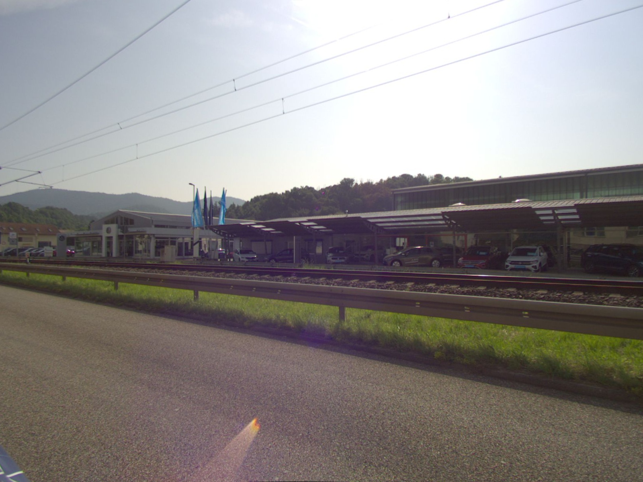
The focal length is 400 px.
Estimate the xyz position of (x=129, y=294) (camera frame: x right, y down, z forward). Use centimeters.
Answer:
(-492, 134, 1002)

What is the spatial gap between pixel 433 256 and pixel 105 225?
165 feet

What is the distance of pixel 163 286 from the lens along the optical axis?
9.37m

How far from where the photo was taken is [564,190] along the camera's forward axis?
37.3 m

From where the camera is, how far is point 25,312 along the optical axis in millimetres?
8887

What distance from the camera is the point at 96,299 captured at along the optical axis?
413 inches

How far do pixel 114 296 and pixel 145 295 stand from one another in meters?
1.01

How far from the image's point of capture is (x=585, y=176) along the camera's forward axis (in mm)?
36201

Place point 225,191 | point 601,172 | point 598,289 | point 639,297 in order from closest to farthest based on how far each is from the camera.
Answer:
point 639,297, point 598,289, point 601,172, point 225,191

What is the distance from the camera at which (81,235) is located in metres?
59.5

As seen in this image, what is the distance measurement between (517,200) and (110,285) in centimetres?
3748

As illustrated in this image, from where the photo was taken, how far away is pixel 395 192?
153 ft

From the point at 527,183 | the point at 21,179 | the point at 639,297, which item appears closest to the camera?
the point at 639,297

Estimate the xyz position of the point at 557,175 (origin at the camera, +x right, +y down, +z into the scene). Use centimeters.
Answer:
(2122, -573, 3736)

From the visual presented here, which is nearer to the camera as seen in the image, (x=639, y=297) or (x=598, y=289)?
(x=639, y=297)

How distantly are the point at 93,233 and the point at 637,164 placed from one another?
65.8 metres

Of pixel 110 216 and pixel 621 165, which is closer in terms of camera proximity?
pixel 621 165

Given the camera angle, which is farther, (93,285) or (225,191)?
(225,191)

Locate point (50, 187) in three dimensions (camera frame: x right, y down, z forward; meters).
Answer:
(-22.71, -4.32, 32.37)

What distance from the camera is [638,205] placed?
68.5 ft

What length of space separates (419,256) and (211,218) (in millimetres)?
25559

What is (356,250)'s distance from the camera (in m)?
40.1

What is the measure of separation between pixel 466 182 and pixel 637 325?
149 feet
